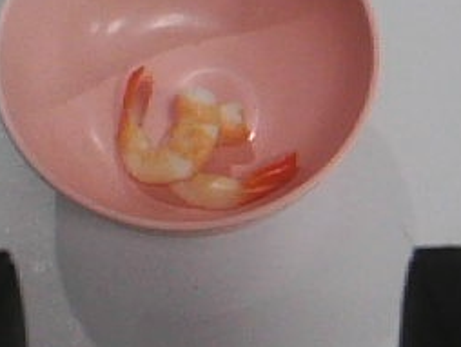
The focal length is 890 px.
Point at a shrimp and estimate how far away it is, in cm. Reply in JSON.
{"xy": [207, 189], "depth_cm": 32.4}
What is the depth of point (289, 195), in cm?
27.9
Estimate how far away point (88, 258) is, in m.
0.334
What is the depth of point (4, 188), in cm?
34.8
